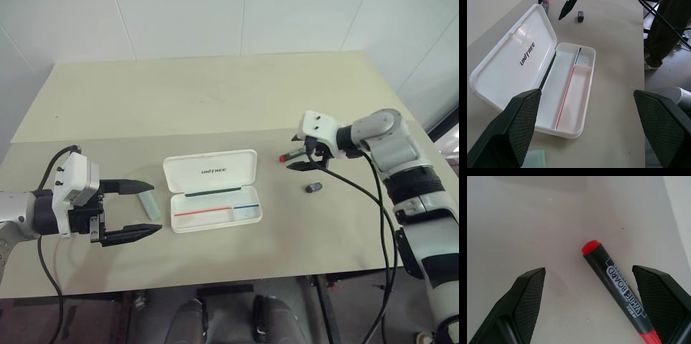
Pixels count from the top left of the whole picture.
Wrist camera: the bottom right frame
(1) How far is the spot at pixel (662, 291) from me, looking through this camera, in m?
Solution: 0.069 meters
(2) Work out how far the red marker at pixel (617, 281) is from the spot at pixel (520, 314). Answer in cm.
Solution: 8.2 centimeters
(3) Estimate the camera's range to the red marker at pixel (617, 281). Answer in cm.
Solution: 11.8 centimeters
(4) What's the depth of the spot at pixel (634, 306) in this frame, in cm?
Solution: 11.9 centimeters
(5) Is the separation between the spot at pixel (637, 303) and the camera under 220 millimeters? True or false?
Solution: True
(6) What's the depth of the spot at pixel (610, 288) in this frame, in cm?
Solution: 11.9 centimeters
